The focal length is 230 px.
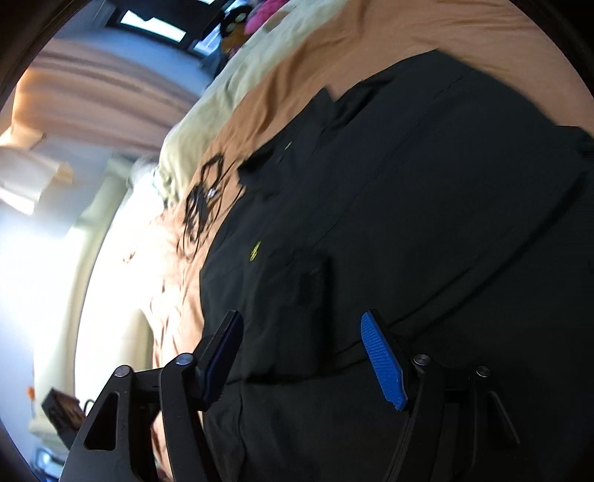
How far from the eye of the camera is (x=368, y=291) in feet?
0.49

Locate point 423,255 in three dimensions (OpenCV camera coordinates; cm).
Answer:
(7.5, 0.2, 12.5)

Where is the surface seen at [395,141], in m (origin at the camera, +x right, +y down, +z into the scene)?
(0.081, -0.095, 0.165)

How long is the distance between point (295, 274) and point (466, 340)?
0.15 m

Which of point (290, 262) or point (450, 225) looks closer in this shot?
point (450, 225)

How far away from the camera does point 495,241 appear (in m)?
0.09

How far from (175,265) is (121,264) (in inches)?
20.19

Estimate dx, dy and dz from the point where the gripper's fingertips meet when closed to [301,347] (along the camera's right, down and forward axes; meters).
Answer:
(0.000, 0.041, 0.047)

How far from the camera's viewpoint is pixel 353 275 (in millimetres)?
163

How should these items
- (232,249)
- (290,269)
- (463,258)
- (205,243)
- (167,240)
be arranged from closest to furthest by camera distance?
(463,258), (290,269), (232,249), (205,243), (167,240)

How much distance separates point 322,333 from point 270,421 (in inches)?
4.54

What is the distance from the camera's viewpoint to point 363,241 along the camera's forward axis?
164mm

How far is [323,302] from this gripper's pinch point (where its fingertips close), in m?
0.05

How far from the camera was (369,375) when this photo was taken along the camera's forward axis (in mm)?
131

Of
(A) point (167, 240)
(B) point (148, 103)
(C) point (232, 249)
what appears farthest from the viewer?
(B) point (148, 103)

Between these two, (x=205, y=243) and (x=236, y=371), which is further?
(x=205, y=243)

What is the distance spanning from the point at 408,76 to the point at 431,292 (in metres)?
0.23

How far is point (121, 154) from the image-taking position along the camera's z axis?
108.5 cm

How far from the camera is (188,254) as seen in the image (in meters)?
0.62

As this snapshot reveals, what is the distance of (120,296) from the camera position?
0.80 m

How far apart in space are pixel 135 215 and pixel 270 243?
3.215ft

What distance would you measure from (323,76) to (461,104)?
332 mm

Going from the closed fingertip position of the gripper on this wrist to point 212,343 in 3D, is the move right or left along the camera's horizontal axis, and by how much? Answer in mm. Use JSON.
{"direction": "left", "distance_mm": 38}

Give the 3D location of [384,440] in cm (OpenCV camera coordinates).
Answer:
(5.5, 12.1, 10.2)

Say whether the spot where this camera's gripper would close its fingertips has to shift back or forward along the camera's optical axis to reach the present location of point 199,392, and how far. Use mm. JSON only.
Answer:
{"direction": "back", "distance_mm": 69}

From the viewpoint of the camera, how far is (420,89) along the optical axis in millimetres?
158

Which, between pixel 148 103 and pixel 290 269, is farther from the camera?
pixel 148 103
